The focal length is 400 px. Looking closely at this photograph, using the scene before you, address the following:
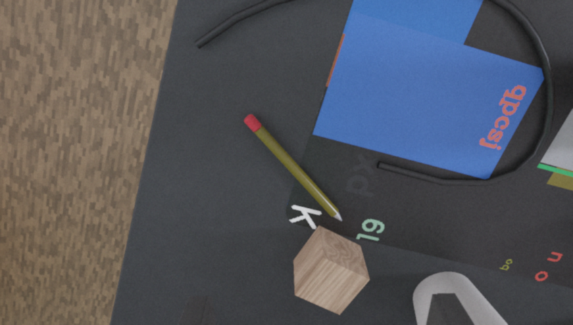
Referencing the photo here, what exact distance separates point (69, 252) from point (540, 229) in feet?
5.11

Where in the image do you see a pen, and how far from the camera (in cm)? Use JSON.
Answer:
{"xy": [291, 166], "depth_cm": 32.7}

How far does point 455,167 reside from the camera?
338 millimetres

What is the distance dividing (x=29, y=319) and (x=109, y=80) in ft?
3.63

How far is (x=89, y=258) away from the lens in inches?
59.40

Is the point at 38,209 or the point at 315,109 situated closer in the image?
the point at 315,109

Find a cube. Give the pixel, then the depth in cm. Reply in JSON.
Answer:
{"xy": [330, 271], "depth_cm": 32.8}

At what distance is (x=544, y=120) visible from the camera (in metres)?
0.32

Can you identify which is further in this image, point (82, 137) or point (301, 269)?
point (82, 137)

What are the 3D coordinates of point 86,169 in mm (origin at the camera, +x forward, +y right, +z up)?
(1350, -672, -24)

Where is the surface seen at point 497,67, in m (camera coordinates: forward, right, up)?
(0.303, 0.159, 0.071)

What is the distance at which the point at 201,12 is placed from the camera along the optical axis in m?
0.28

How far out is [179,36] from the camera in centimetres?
29.2

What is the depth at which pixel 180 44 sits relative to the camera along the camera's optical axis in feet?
0.96

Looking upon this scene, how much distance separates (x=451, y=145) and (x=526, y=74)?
75mm

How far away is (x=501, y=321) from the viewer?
326 millimetres

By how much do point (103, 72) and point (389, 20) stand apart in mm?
1127

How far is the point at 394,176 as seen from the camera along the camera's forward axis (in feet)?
1.12

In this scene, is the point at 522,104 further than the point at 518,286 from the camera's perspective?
No
